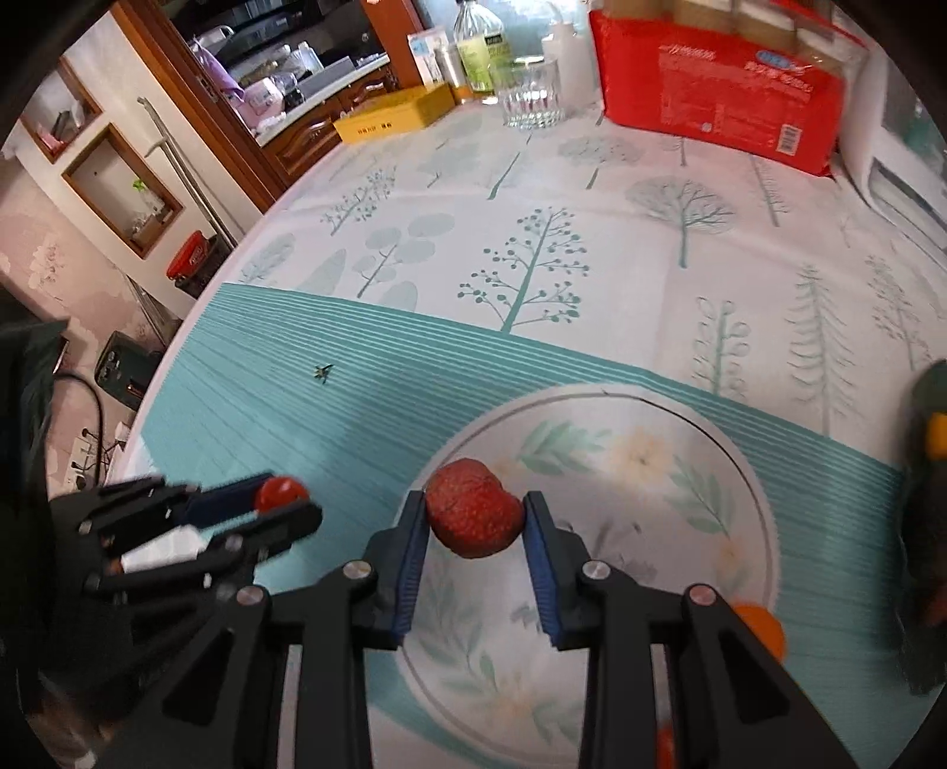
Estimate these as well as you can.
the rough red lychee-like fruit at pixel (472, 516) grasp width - 0.03 metres.
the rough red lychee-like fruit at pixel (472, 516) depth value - 0.10 metres.
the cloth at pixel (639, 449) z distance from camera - 0.16 metres.
